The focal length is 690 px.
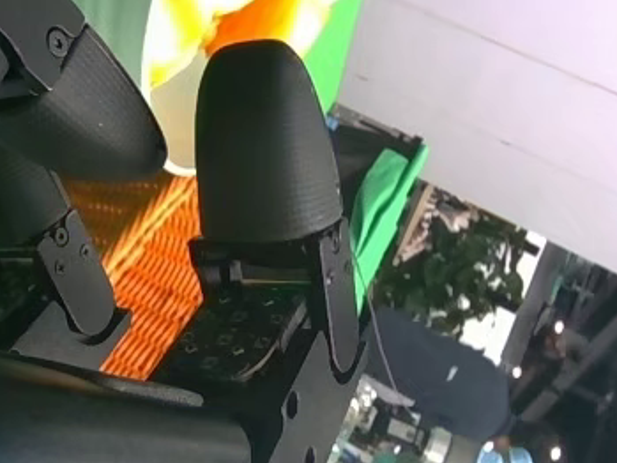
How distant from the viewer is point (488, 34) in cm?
243.3

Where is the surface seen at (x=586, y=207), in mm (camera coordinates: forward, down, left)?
(2644, -87, -1036)

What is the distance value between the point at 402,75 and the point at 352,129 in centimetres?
145.4

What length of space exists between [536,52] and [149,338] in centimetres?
220.8

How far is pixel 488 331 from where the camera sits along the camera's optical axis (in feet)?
16.05

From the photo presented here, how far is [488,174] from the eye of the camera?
9.039 ft

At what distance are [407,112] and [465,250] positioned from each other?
2.11 meters

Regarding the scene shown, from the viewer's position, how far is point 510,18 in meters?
2.37

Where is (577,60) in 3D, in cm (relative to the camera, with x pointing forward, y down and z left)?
(235.2, -56.2, -88.5)

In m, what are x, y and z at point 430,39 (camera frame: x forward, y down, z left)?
(2.544, -0.690, -0.436)

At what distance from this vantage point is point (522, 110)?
8.321 feet

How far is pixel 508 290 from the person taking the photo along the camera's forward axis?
4834 mm

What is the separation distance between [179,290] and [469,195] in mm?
2459

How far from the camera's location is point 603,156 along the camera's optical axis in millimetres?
2499

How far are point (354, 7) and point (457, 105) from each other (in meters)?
1.88

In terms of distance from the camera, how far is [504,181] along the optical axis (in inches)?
107.97

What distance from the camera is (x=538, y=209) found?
9.007 ft
